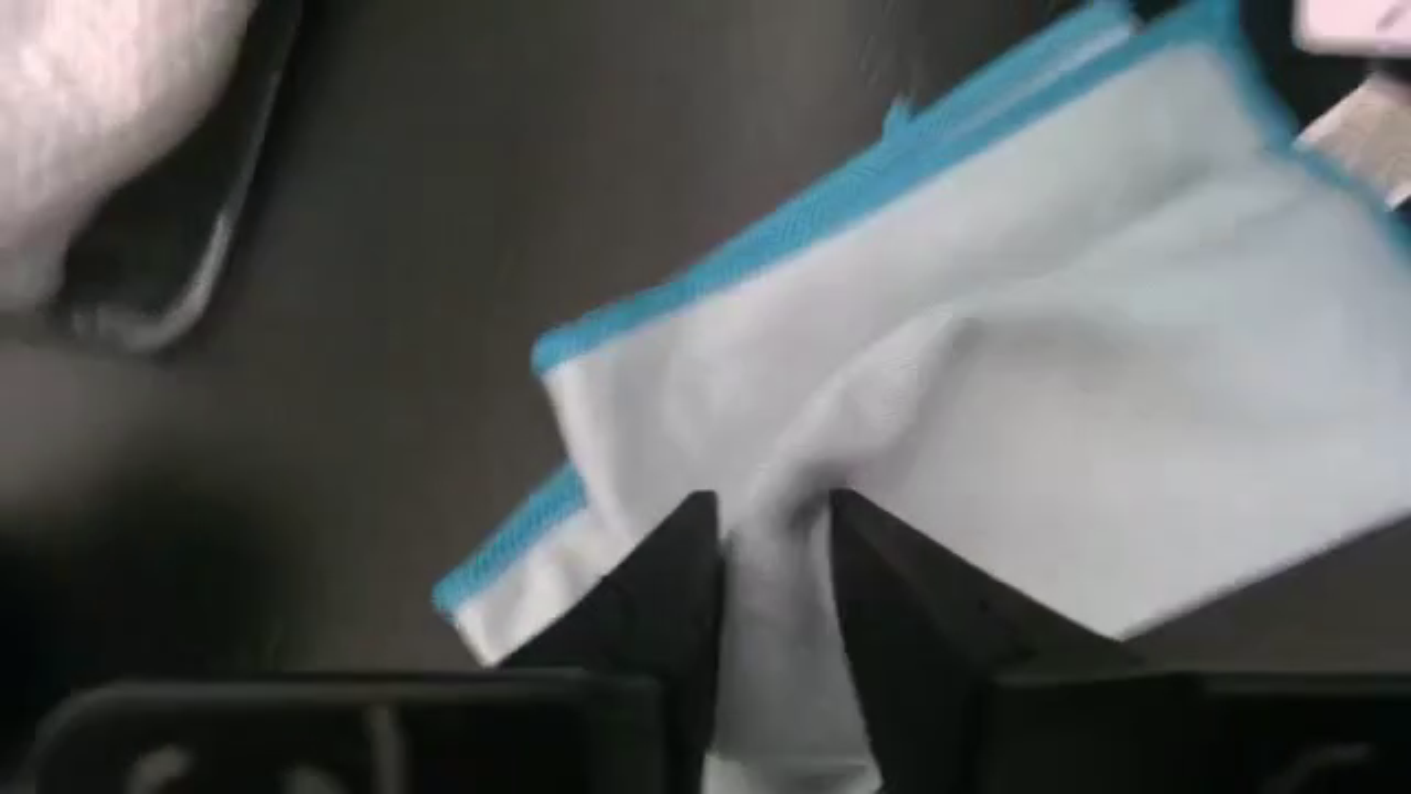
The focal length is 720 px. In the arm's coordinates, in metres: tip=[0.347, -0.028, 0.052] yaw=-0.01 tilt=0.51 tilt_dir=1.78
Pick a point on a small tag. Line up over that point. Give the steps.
Small tag: at (1359, 133)
Spot straight below the gripper: (785, 522)
Error right in the image ~ 0.125 m
Error up in the image ~ 0.083 m
Image right, in the arm's axes = (cos(yaw), sin(yaw)) = (cos(-0.01), sin(-0.01)) = (1.000, -0.010)
Image up, in the arm's axes = (-sin(yaw), cos(yaw)) = (0.010, 1.000)
Move = error right * image right + error up * image up = 0.125 * (1.000, -0.010) + 0.083 * (0.010, 1.000) = (0.126, 0.082) m
New position = tip + move = (0.347, -0.028) + (0.126, 0.082) = (0.473, 0.054) m
Length of the move = sqrt(0.126**2 + 0.082**2) = 0.150 m
Lined up already (within 0.02 m)? 0.150 >= 0.02, so no
